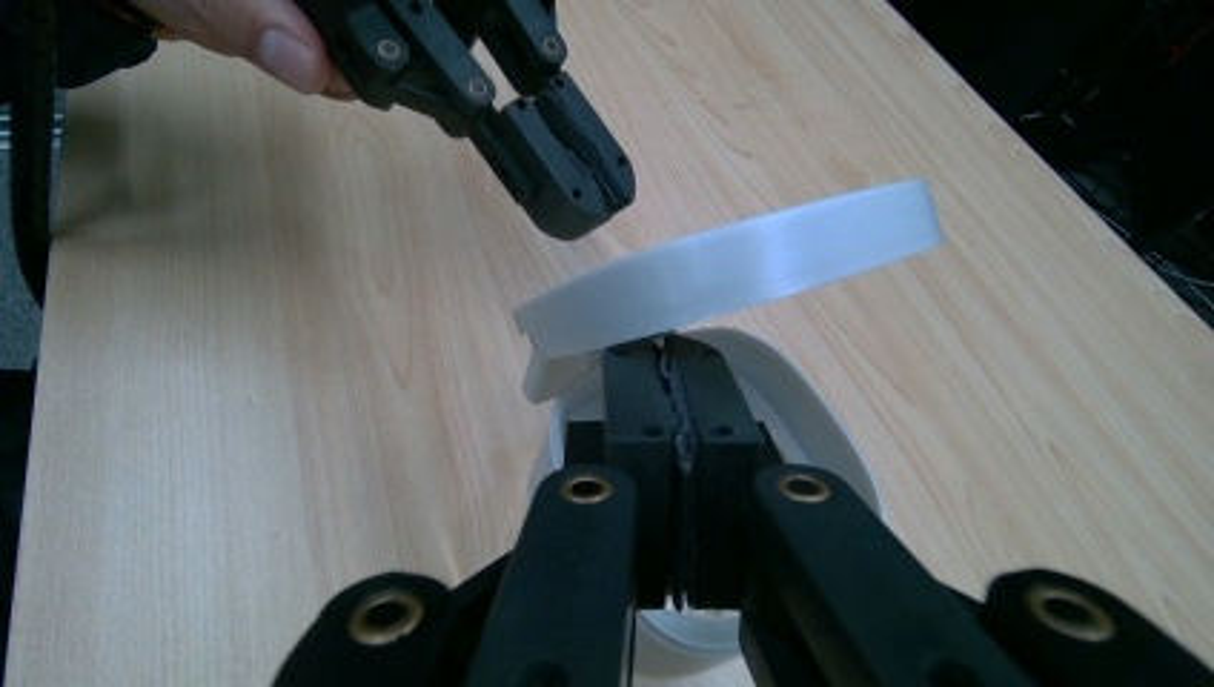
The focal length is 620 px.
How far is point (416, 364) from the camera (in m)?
0.27
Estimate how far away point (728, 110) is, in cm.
41.4
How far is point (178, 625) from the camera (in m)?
0.20
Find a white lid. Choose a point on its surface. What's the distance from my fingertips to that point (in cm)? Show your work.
Where the fingertips would meet: at (655, 379), depth ≈ 11.2 cm
White lid: at (757, 261), depth ≈ 8.4 cm
Forward = object depth - fingertip depth = 8.4 - 11.2 = -2.8 cm
Right of the fingertips ≈ 1.2 cm
Down from the fingertips ≈ -1.8 cm
Total distance = √(forward² + right² + down²) = √((-2.8)² + 1.2² + (-1.8)²) = 3.5 cm
